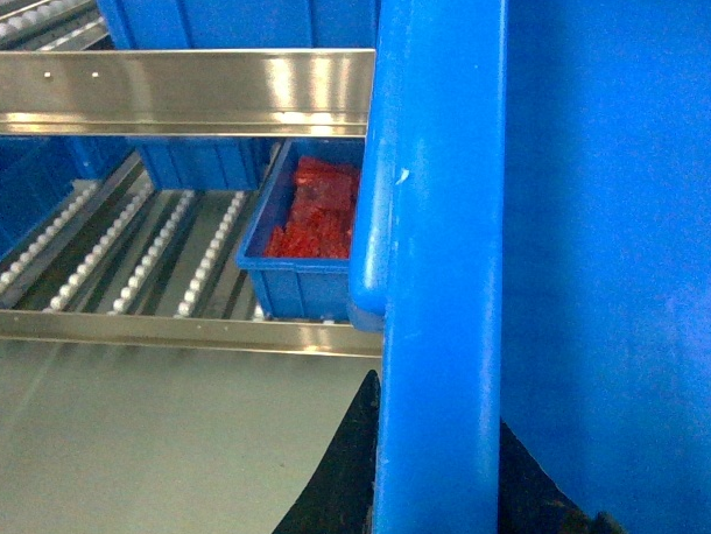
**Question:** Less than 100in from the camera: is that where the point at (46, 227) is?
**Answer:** Yes.

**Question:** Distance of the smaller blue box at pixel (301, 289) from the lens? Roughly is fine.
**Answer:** 36in.

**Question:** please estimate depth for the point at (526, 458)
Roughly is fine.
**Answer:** 3in.

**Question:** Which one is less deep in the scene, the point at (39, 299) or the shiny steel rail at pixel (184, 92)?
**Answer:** The shiny steel rail at pixel (184, 92).

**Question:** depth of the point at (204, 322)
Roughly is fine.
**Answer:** 38in.

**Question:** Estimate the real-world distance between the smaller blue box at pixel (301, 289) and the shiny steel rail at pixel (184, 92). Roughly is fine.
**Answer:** 17in.

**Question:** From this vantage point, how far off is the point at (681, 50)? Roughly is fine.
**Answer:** 10in.

